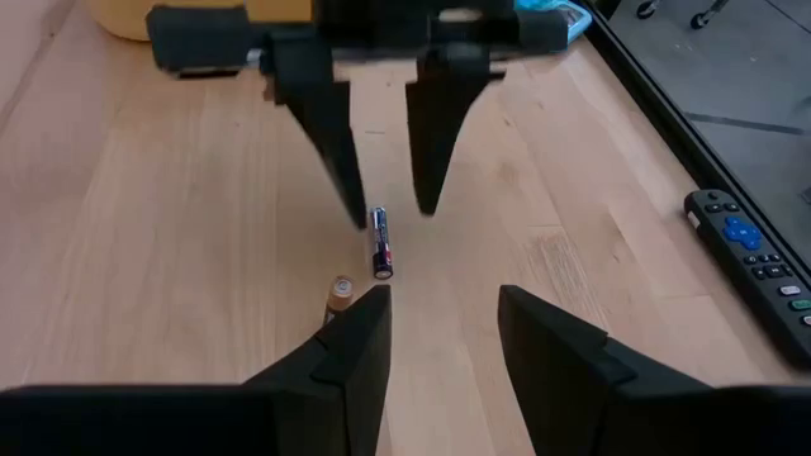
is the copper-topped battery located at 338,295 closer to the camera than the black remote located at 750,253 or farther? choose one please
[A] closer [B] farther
[A]
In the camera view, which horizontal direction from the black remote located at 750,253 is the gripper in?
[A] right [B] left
[B]
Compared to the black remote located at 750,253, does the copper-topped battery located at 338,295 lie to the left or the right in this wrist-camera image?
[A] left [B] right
[A]
